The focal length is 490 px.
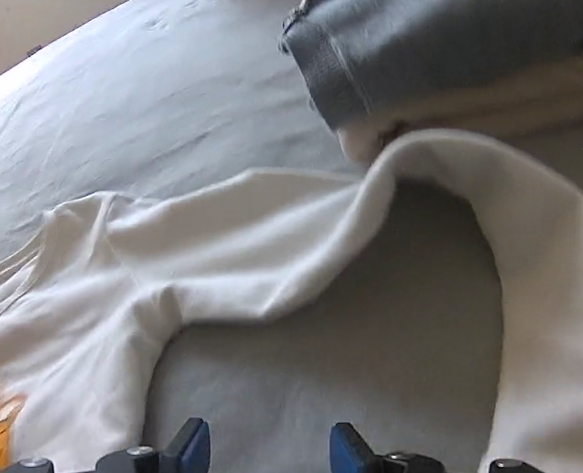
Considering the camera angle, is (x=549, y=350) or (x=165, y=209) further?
(x=165, y=209)

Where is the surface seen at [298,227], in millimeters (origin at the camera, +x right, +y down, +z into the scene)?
(4, -5, 282)

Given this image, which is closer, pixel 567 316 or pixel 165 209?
pixel 567 316

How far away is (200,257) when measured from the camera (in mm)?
292

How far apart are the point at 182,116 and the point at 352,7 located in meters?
0.24

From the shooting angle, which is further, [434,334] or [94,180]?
[94,180]

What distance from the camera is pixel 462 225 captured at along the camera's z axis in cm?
24.9

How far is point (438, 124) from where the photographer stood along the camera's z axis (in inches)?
10.29

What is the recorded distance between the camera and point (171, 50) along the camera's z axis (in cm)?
65.4

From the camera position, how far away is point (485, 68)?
0.23m

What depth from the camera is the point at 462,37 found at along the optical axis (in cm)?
22.4

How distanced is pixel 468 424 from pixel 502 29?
19.1cm

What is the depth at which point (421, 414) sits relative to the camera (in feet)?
0.60

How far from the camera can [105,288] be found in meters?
0.30

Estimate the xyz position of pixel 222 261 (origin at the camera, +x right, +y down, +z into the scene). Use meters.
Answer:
(-0.040, 0.014, 0.285)

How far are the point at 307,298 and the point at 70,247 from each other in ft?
0.66
